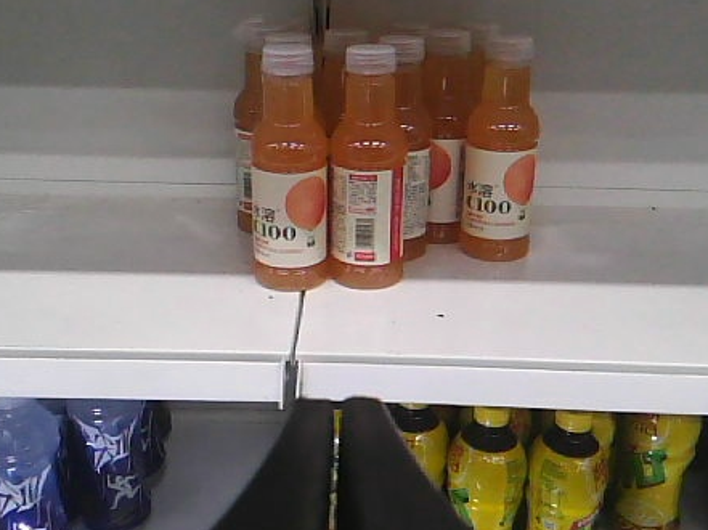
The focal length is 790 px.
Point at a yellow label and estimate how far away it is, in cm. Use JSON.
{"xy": [561, 487], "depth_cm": 67.1}
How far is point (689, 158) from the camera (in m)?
0.841
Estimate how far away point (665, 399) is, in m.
0.557
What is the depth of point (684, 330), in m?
0.606
